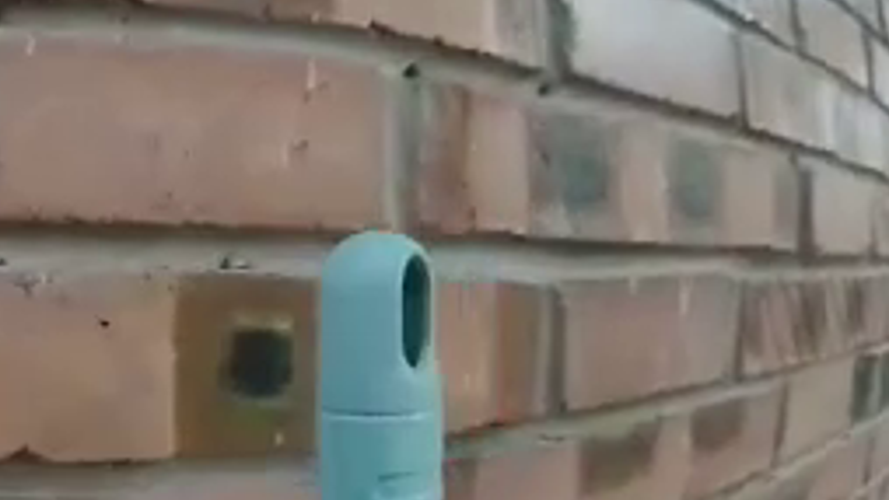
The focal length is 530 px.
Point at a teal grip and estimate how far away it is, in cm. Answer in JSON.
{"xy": [372, 365], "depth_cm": 9.2}
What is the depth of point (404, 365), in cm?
9.2
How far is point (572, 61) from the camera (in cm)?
17.9
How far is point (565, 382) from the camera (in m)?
0.182
